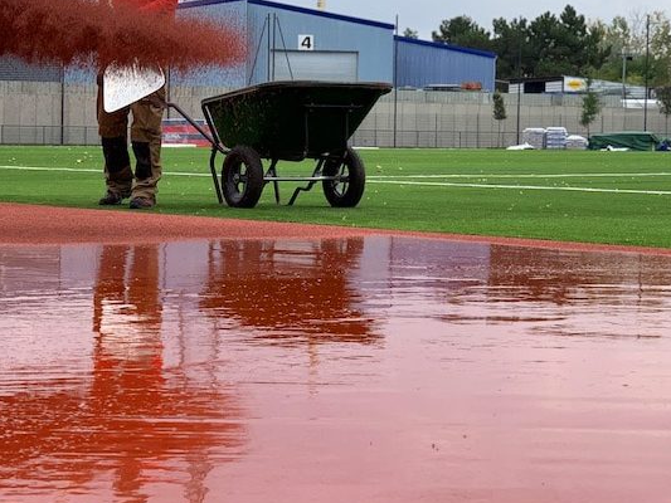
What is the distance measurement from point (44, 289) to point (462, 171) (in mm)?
26070

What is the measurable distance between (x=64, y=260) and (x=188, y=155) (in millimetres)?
38662

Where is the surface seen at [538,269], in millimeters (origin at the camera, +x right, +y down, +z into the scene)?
(1333, 120, 11235)

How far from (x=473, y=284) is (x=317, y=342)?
2895mm

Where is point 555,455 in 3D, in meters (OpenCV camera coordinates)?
(0.65, 0.60, 5.04)

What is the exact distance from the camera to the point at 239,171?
736 inches

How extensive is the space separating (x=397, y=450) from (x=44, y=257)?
6974 mm

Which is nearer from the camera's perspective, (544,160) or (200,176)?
(200,176)

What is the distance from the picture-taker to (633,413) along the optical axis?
19.0 ft

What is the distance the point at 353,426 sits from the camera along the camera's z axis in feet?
17.8

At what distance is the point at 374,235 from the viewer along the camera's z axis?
14390 mm

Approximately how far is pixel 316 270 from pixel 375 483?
6.34 metres

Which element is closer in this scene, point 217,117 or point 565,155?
point 217,117

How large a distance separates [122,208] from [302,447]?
12994 mm

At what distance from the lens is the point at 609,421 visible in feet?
18.5

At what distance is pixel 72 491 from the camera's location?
4.45 meters

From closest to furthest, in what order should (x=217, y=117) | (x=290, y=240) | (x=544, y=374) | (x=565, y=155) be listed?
1. (x=544, y=374)
2. (x=290, y=240)
3. (x=217, y=117)
4. (x=565, y=155)

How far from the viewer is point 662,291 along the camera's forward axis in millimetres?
9851

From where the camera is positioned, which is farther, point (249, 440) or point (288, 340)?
point (288, 340)

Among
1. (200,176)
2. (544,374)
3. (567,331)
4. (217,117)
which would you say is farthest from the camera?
(200,176)

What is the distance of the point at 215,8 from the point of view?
1542cm

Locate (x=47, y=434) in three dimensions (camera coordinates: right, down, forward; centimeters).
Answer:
(-90, 57, 524)

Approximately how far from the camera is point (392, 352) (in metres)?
7.13
